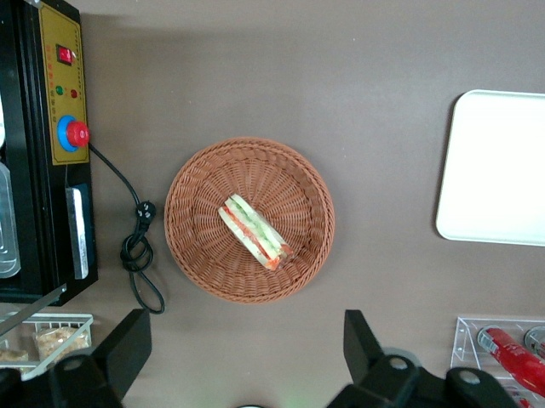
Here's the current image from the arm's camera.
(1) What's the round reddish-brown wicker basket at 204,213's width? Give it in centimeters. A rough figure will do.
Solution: 29 centimetres.
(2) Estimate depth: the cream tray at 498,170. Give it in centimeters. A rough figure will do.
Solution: 59 centimetres.
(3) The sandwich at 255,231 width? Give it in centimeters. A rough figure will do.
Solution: 5 centimetres.
